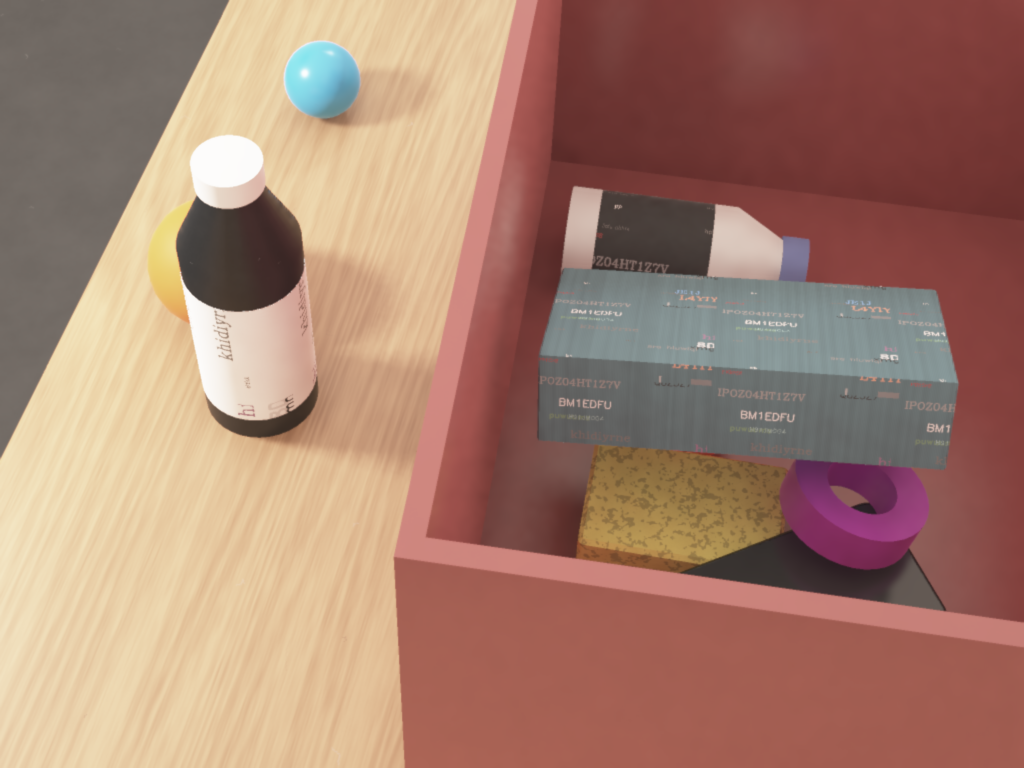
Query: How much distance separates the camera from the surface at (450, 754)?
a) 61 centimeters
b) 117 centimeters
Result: a)
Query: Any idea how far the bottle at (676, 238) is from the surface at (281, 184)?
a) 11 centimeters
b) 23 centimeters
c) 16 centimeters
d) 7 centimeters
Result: b)
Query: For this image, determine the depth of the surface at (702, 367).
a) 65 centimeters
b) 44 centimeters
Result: a)
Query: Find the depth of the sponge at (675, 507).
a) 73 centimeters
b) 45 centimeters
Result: a)
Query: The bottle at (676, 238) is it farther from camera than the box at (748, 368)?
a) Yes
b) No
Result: a)
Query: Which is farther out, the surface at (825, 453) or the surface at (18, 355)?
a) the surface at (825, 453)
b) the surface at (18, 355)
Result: b)
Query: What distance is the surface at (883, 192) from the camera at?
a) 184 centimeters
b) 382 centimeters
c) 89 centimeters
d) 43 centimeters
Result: c)
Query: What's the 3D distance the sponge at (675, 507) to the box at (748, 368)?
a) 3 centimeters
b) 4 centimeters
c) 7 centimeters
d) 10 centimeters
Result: d)
